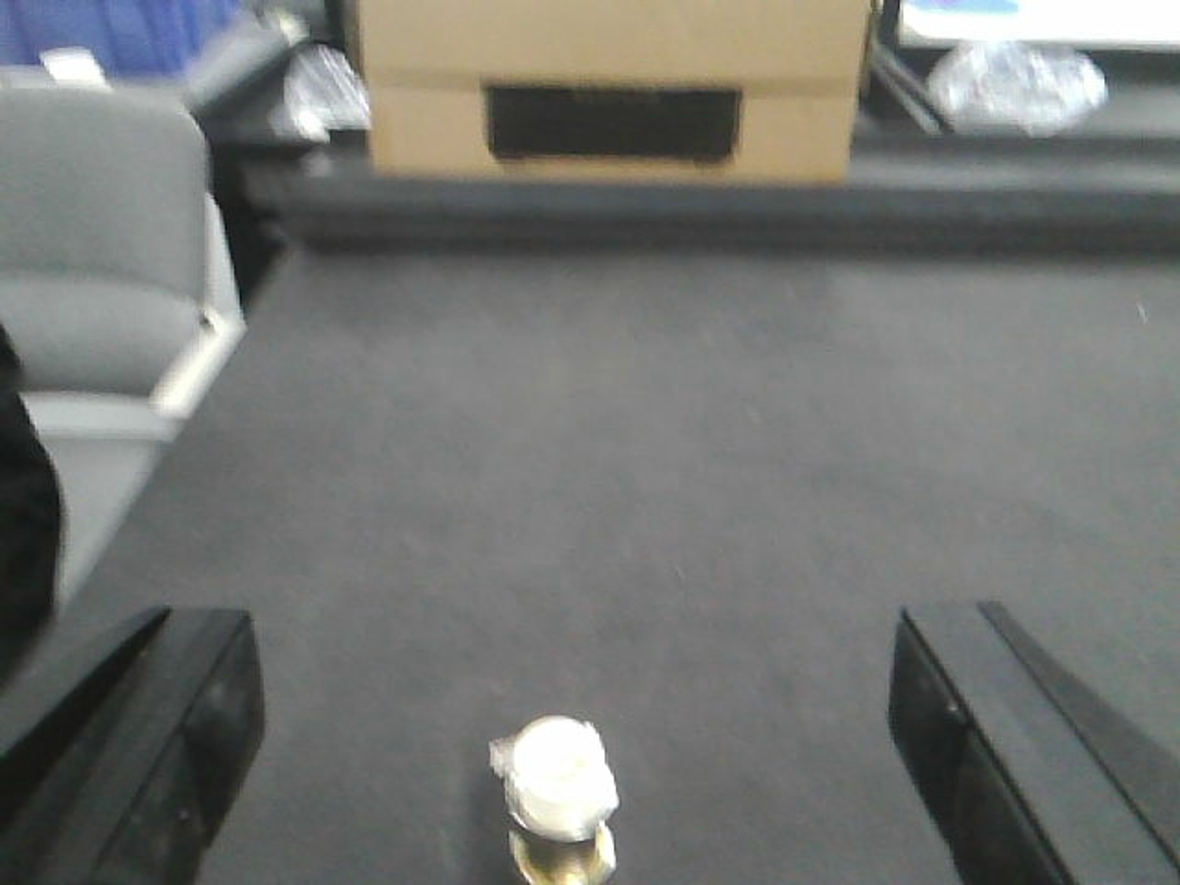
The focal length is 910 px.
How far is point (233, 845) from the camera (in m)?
0.404
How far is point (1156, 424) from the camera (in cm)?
67.1
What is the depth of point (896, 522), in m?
0.582
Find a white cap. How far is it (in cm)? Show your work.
Position in the image: (559, 782)
Endpoints: (508, 800), (606, 762)
Apparent size = sqrt((606 - 508)^2 + (800 - 762)^2) = 105 px
True size ≈ 3.9 cm
Depth = focal length * true size / apparent size = 910 * 3.9 / 105 = 33.8 cm
